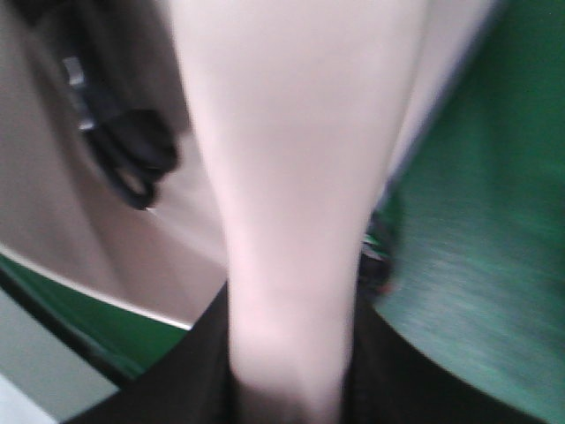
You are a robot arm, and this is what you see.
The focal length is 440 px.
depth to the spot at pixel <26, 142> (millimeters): 166
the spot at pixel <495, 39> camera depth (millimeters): 144
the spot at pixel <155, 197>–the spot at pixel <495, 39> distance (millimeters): 130
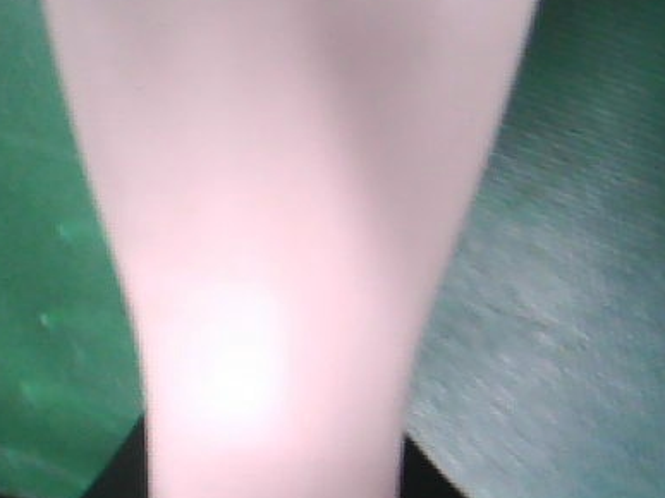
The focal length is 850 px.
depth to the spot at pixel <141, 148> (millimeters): 80
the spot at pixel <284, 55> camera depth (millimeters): 74
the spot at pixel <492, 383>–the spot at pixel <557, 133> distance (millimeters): 48
